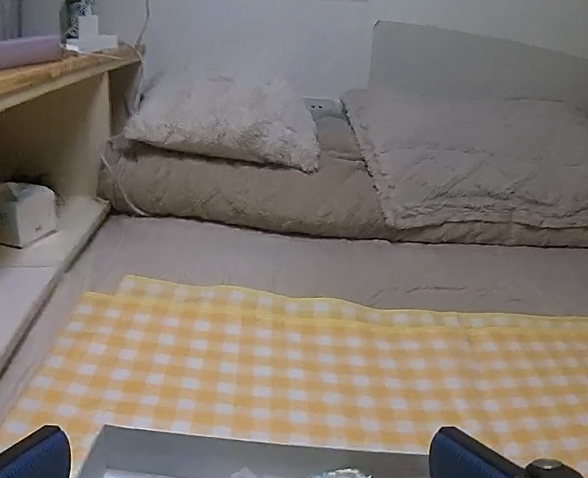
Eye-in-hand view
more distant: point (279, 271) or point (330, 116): Point (330, 116)
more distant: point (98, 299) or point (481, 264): Point (481, 264)
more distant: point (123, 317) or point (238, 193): Point (238, 193)
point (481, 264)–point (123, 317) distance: 64.0 cm
